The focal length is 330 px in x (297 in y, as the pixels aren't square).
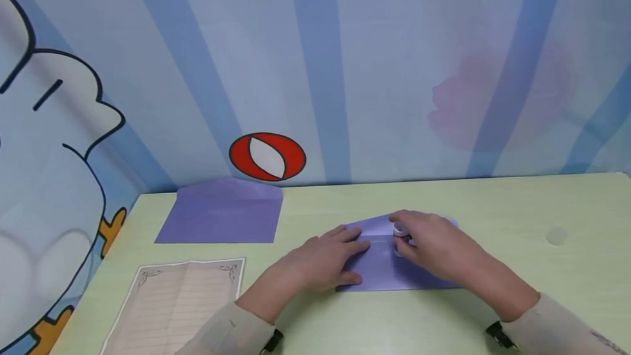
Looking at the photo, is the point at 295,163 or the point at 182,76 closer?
the point at 182,76

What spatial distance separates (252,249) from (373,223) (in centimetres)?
22.4

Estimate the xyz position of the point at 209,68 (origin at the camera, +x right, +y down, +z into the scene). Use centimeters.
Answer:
(-15.2, -17.6, 49.4)

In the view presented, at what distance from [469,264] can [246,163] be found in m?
0.441

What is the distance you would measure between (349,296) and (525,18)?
0.495 metres

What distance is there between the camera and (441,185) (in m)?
0.651

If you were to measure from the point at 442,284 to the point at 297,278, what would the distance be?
0.238 meters

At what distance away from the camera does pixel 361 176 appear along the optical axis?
674 mm

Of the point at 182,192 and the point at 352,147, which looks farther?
the point at 182,192

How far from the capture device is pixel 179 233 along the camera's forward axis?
634 mm

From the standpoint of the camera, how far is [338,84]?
0.501 meters

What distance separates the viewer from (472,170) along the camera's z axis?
643 mm

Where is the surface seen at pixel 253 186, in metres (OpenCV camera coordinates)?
(-0.121, 0.019, 0.676)

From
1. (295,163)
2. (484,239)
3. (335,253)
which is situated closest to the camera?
(335,253)

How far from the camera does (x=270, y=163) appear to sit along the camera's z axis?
65.3 cm

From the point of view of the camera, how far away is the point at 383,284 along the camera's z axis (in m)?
0.525

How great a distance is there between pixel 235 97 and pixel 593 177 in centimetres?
71.6

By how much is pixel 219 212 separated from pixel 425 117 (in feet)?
1.386

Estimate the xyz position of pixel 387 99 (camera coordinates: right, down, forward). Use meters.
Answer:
(0.116, -0.139, 0.521)

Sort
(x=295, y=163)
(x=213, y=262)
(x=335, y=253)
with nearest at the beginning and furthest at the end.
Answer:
(x=335, y=253)
(x=213, y=262)
(x=295, y=163)

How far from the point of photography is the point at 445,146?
0.598 m

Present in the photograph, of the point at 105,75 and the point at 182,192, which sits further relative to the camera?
the point at 182,192

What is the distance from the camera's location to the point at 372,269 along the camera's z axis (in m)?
0.547
